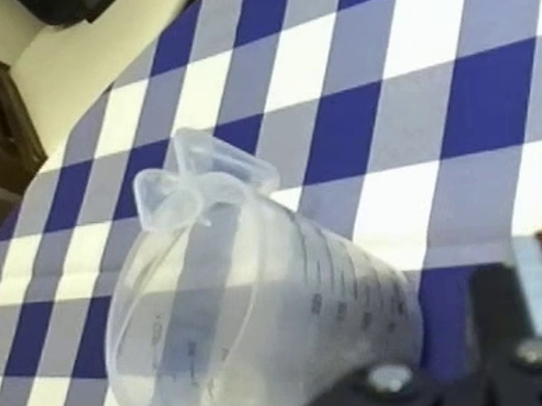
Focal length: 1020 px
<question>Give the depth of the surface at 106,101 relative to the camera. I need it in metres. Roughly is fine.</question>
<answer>0.64 m</answer>
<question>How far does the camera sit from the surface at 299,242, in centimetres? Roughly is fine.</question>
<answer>32 cm</answer>
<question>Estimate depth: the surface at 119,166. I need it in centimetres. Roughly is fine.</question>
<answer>60 cm</answer>
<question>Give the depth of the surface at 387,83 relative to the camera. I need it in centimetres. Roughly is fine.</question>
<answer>43 cm</answer>
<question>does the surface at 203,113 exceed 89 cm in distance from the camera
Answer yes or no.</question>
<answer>No</answer>
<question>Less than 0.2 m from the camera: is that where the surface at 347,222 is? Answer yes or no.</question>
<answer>No</answer>
